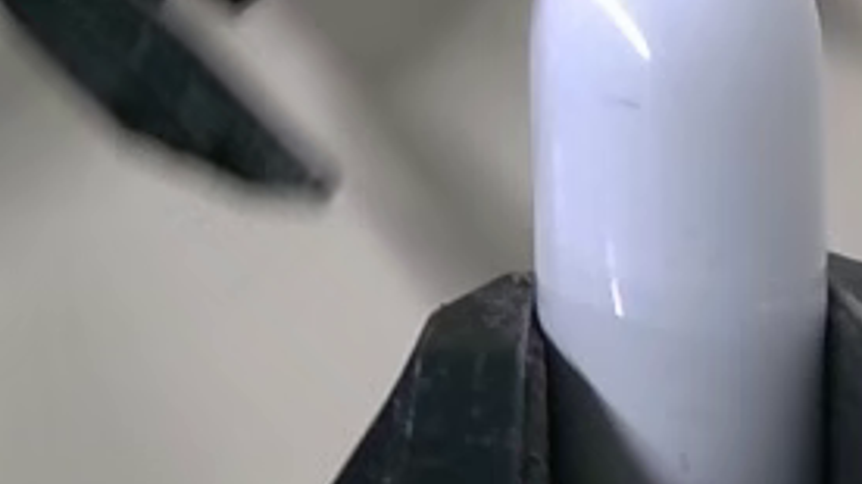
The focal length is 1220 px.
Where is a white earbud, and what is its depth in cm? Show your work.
Location: (679, 35)
Opposite edges: (540, 250), (827, 242)
Size in pixels = sqrt((827 - 540)^2 + (250 - 242)^2) = 287 px
Physical size ≈ 2.0 cm
Distance from the camera = focal length * physical size / size in pixels = 1220 * 2.0 / 287 = 8.5 cm
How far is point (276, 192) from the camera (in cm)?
18.1
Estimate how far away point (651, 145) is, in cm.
8.1
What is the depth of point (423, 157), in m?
0.273
